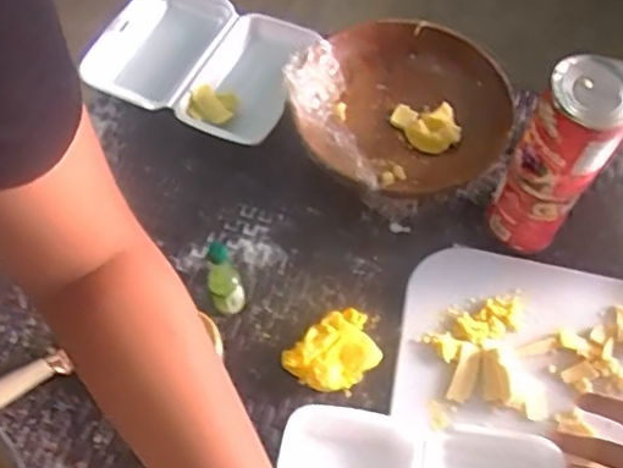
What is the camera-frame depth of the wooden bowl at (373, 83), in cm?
75.4
